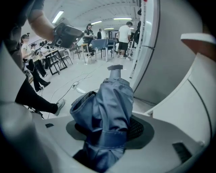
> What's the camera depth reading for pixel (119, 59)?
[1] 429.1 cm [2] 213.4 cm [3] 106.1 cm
[2] 213.4 cm
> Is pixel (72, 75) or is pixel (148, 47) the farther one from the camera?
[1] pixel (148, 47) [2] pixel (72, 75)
[2] pixel (72, 75)
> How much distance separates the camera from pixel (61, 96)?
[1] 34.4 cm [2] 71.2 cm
[2] 71.2 cm
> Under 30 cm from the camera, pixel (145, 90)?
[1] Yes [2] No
[2] No
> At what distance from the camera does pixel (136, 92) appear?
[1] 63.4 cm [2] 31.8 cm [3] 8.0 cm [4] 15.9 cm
[1] 63.4 cm
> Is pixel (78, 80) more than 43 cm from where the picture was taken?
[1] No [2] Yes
[2] Yes
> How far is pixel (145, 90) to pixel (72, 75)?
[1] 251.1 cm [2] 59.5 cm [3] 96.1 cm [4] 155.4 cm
[4] 155.4 cm
